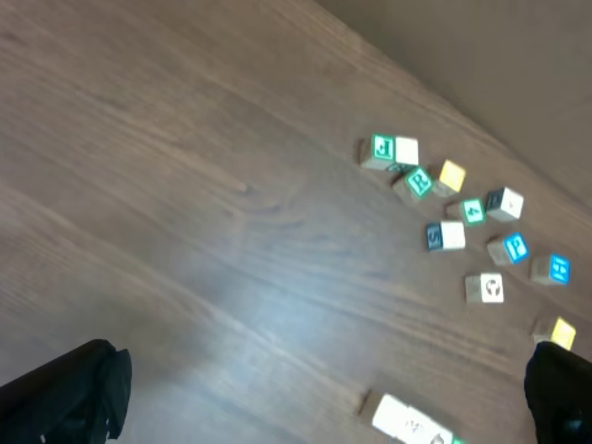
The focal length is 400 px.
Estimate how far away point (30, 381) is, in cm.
7.4
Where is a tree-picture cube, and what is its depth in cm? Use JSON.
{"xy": [482, 284], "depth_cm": 46.6}
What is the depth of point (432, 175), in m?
0.50
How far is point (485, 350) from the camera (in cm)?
48.4
